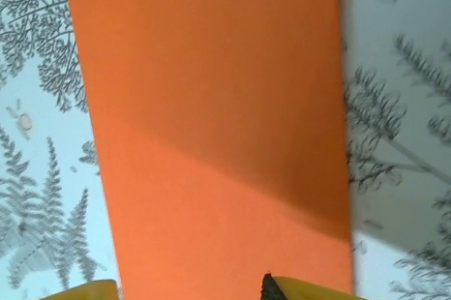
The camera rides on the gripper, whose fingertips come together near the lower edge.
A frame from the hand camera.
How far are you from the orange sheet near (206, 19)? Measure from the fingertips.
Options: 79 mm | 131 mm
79 mm
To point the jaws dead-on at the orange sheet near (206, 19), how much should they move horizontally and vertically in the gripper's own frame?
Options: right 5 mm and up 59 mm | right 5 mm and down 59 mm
right 5 mm and up 59 mm
